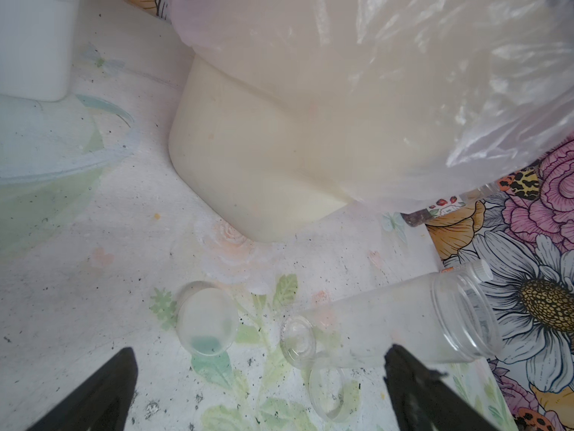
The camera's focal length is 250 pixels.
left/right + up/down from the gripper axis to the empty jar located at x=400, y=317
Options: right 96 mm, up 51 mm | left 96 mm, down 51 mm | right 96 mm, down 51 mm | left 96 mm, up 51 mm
right 96 mm, down 51 mm
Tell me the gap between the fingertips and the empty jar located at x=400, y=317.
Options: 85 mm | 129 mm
129 mm
